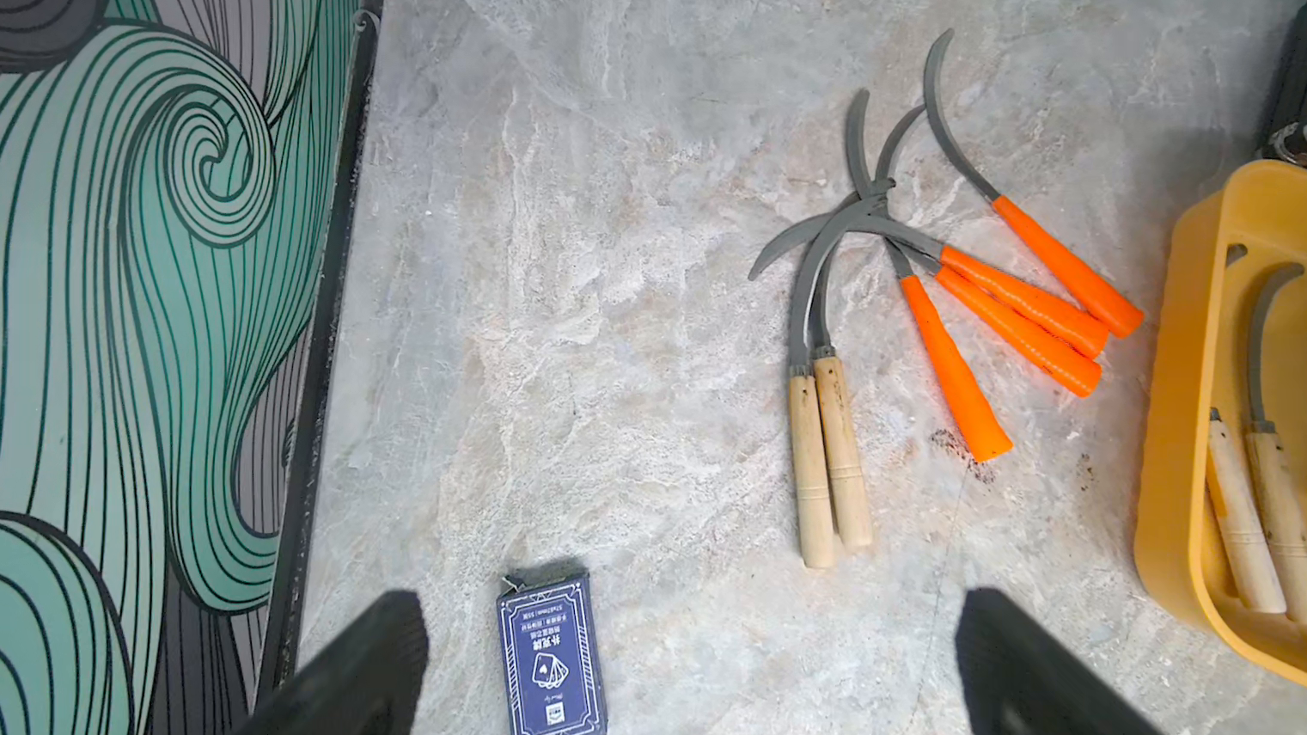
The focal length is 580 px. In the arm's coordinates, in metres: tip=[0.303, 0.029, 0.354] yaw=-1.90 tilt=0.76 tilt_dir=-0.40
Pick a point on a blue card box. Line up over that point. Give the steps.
Blue card box: pixel (552, 663)
Going straight down, the gripper lands at: (656, 500)
Offset right in the image: about -0.068 m
Offset up in the image: about -0.093 m
Image right, in the arm's axes = (cos(yaw), sin(yaw)) = (cos(-1.90), sin(-1.90)) = (-0.323, -0.946)
Image up, in the arm's axes = (-sin(yaw), cos(yaw)) = (0.946, -0.323)
Move = offset right * image right + offset up * image up = -0.068 * (-0.323, -0.946) + (-0.093) * (0.946, -0.323) = (-0.066, 0.094) m
Goal = tip + move = (0.303, 0.029) + (-0.066, 0.094) = (0.237, 0.123) m
Length of the move = sqrt((-0.066)^2 + 0.094^2) = 0.115 m
Lined up to begin with (within 0.02 m)? 0.115 >= 0.02, so no
